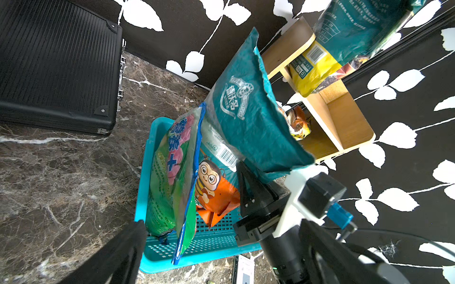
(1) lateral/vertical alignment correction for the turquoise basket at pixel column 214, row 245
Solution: left: 20 mm / down: 258 mm
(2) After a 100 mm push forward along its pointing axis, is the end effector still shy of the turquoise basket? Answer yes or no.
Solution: yes
